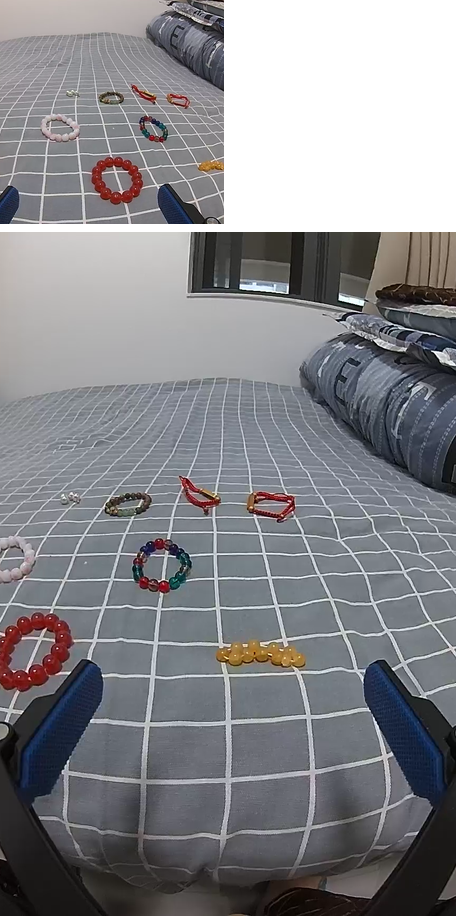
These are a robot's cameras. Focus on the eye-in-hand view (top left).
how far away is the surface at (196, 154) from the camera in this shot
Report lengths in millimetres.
279
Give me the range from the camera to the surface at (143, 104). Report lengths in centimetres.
41.2
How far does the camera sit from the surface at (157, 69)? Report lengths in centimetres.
75.9
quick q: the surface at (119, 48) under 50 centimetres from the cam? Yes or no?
No.
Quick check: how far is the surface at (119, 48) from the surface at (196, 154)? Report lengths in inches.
34.2
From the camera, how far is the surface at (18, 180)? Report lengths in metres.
0.192
